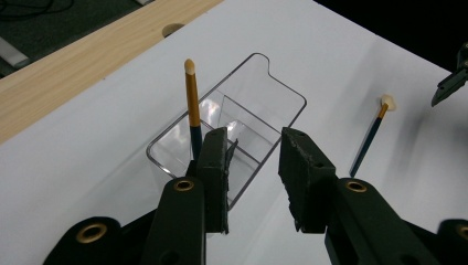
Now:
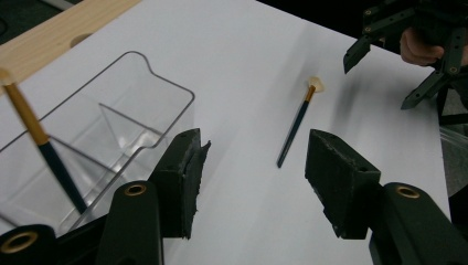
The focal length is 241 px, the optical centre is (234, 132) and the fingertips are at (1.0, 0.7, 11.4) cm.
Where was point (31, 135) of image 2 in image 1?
[189, 117]
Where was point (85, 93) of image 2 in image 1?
[219, 87]
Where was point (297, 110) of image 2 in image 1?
[370, 125]
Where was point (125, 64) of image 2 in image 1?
[252, 64]
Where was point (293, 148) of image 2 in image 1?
[364, 161]
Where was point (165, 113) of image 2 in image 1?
[278, 112]
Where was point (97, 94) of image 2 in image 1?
[226, 88]
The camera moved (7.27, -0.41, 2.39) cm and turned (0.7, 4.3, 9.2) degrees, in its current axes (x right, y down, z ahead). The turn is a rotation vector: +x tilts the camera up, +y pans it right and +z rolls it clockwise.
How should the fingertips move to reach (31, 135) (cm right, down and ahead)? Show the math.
Match in image 1: (189, 117)
Lens distortion: small
With the camera's turn undone = (189, 117) rotated by (-0.7, -4.3, -9.2) degrees = (168, 129)
Disparity in x = 168 - 31 = 137 px
Pixels from centre = 168 - 234 = -66 px
Depth = (focal length * move right - pixels from centre * move ahead) / disparity = (241 * 7.27 - (-66) * 2.39) / 137 = (1752.07 - (-157.74)) / 137 = 1909.81 / 137 = 13.9 cm
Right of the camera: about -11.9 cm
Down from the camera: about 0.2 cm
Offset = (right, down, depth) - fingertips = (-11.9, 0.2, 13.9) - (1.0, 0.7, 11.4) = (-12.9, -0.5, 2.5) cm
Would the fingertips close on that exact spot? no
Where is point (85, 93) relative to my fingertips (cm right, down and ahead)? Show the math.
Match in image 1: (219, 87)
Lens distortion: small
With the camera's turn undone = (219, 87) rotated by (-0.7, -4.3, -9.2) degrees = (194, 94)
Disparity in x = 194 - 85 = 109 px
Pixels from centre = 194 - 234 = -40 px
Depth = (focal length * move right - pixels from centre * move ahead) / disparity = (241 * 7.27 - (-40) * 2.39) / 109 = (1752.07 - (-95.6)) / 109 = 1847.67 / 109 = 17.0 cm
Right of the camera = (x - centre x) * depth / focal length = (85 - 234) * 17.0 / 241 = -10.5 cm
Down from the camera = (y - centre y) * depth / focal length = (93 - 132) * 17.0 / 241 = -2.8 cm
Offset = (right, down, depth) - fingertips = (-10.5, -2.8, 17.0) - (1.0, 0.7, 11.4) = (-11.5, -3.5, 5.6) cm
Would the fingertips close on that exact spot? no
